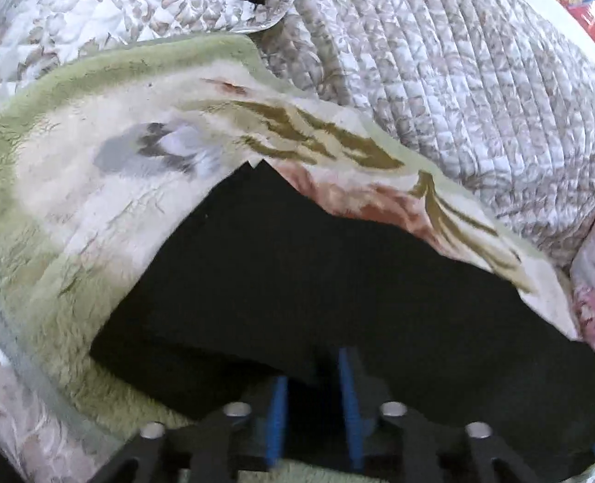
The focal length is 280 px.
what depth is pixel [448, 357] at
I need it in cm. Return JSON. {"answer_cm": 15.2}
what depth is pixel [369, 45] at
I need it in cm. Return JSON. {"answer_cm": 39.7}
what depth is pixel [469, 78] at
I need it in cm. Return JSON. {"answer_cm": 39.4}
what depth is pixel [401, 63] at
I need it in cm. Return JSON. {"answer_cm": 40.3}
what depth is pixel [462, 350] at
I need it in cm. Return JSON. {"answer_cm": 16.1}
what depth is pixel [290, 267] at
I need it in cm. Return JSON. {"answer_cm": 14.6}
Please report the distance between the lens and pixel [440, 408]. I need it in cm. Return JSON. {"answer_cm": 12.4}
